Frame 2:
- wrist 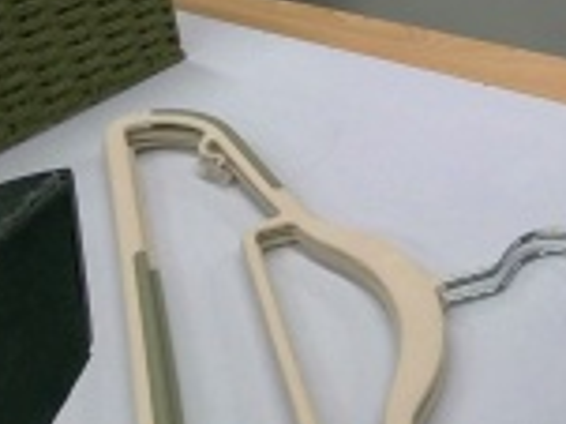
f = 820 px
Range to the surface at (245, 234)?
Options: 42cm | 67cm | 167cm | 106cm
42cm
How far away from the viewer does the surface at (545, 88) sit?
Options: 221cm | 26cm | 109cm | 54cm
54cm
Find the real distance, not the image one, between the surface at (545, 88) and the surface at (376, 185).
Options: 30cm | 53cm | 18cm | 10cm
18cm
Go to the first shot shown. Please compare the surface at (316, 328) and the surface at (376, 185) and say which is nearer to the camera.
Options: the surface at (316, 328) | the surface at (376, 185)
the surface at (316, 328)
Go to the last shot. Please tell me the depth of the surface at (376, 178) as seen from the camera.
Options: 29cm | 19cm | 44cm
44cm
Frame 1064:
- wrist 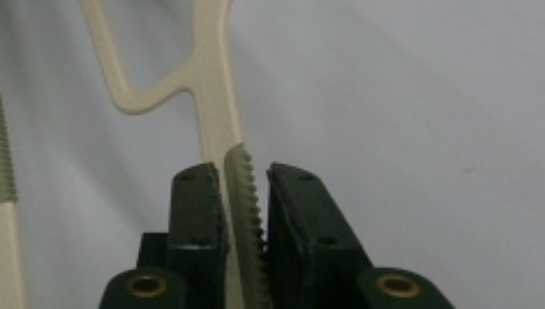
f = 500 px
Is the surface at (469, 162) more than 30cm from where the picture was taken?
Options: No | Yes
No
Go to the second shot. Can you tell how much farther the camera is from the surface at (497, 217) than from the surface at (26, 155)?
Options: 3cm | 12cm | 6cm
3cm
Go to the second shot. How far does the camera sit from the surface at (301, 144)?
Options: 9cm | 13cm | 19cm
19cm
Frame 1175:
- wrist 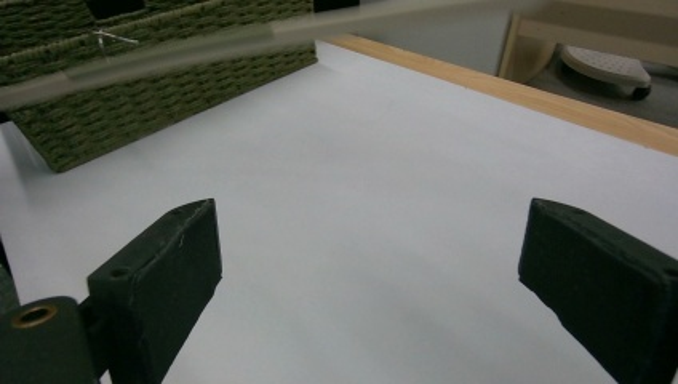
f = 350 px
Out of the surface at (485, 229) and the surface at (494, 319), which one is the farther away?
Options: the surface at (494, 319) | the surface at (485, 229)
the surface at (485, 229)
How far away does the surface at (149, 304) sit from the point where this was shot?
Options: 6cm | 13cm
6cm
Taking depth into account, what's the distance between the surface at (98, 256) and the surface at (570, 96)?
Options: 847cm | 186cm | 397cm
186cm
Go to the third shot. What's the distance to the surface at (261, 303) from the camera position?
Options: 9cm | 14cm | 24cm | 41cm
24cm
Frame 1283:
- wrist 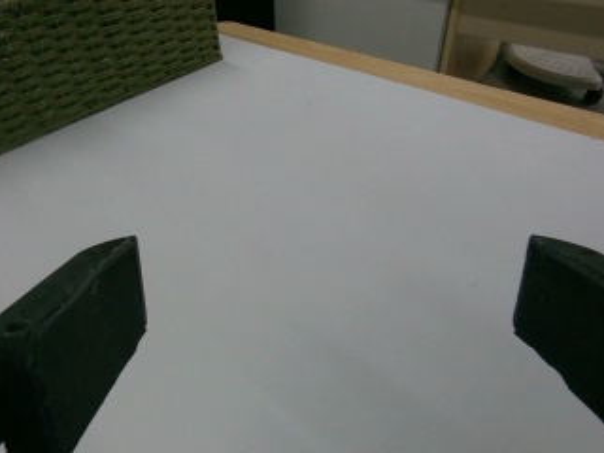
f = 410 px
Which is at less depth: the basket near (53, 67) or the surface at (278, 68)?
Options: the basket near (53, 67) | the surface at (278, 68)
the basket near (53, 67)
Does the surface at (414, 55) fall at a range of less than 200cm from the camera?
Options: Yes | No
Yes
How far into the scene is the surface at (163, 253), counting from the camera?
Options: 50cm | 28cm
28cm
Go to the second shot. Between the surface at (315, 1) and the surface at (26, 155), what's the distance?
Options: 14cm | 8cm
14cm
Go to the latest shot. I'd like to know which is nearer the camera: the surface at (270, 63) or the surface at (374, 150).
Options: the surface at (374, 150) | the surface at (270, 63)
the surface at (374, 150)
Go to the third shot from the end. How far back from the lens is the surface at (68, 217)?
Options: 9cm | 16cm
16cm
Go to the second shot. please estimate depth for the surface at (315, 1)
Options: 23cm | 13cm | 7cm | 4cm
23cm
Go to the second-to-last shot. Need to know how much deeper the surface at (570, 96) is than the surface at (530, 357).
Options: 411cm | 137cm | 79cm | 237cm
137cm
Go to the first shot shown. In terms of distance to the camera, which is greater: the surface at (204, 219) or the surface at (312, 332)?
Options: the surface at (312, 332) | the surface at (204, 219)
the surface at (204, 219)
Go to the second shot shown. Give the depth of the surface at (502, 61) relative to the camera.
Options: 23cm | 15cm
23cm
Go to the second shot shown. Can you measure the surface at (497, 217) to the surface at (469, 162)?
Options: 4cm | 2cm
2cm
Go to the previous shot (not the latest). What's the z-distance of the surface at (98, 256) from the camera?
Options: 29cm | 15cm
29cm
